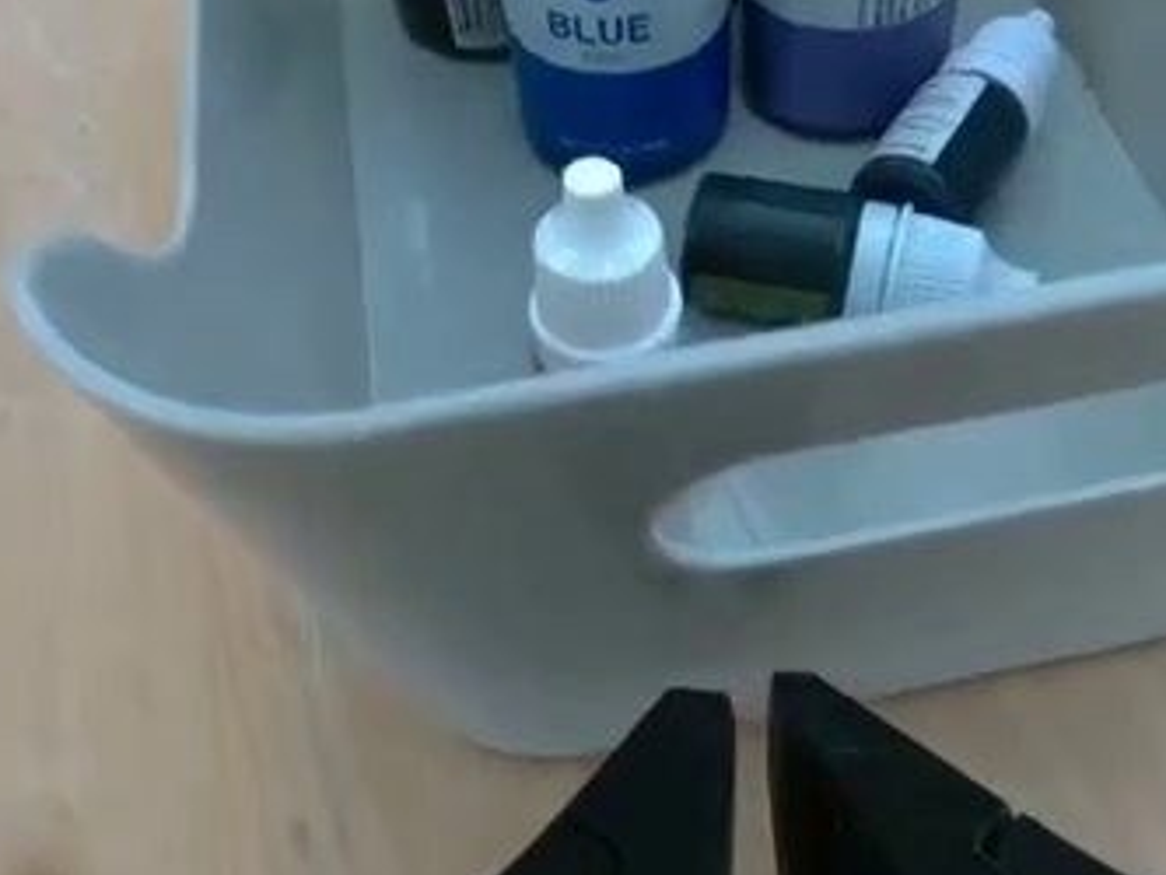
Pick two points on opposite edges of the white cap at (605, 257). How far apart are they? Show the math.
True span ≈ 1.4 cm
Edges: (537, 273), (663, 245)
Span in the image = √((663 − 537)² + (273 − 245)²) = 129 px
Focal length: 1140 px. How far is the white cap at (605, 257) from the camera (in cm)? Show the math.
Depth = focal length × true span ÷ span in the image = 1140 × 1.4 ÷ 129 = 12.4 cm
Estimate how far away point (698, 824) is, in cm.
7.4
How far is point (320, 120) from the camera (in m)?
0.18
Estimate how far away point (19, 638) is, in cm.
15.3
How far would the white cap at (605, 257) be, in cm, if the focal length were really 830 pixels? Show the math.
Depth = focal length × true span ÷ span in the image = 830 × 1.4 ÷ 129 = 9.0 cm
